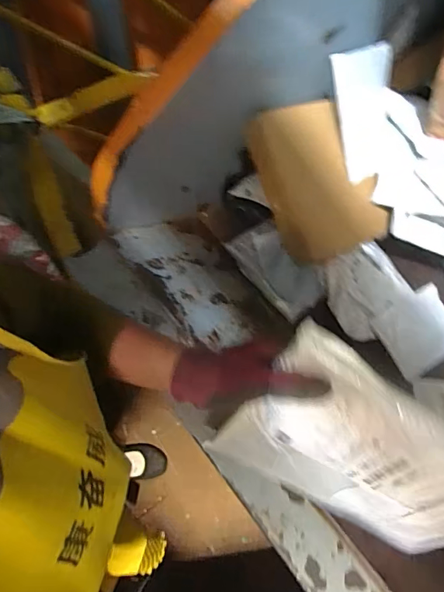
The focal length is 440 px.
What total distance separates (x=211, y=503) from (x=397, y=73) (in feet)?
3.700

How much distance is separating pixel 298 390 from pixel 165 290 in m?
0.287

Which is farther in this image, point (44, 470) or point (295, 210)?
point (295, 210)

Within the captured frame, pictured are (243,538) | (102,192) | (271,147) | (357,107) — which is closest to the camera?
(102,192)

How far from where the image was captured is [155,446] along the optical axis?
1.290 meters

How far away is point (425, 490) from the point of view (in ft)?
1.292

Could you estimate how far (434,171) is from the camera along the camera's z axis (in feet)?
2.150

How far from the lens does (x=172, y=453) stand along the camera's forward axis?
1287mm

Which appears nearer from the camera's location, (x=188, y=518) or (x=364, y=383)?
(x=364, y=383)

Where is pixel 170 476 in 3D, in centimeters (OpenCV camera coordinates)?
(-14.6, 51.4, 126.2)

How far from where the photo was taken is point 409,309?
0.687 m

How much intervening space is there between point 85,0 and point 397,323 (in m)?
1.350

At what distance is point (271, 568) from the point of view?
3.815 ft

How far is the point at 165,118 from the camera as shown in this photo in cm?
70.5

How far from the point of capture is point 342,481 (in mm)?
430

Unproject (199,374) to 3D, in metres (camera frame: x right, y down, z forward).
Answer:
(-0.020, 0.069, 0.390)

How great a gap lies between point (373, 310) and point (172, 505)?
2.875ft

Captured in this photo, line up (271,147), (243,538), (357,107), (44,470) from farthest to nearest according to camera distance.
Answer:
(243,538)
(357,107)
(271,147)
(44,470)

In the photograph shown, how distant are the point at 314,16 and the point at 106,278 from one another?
0.486 m

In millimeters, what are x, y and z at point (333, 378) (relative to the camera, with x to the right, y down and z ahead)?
(91, 67, 358)

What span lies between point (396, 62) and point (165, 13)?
3.028ft

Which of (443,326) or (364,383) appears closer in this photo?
(364,383)

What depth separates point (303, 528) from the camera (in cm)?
48.6
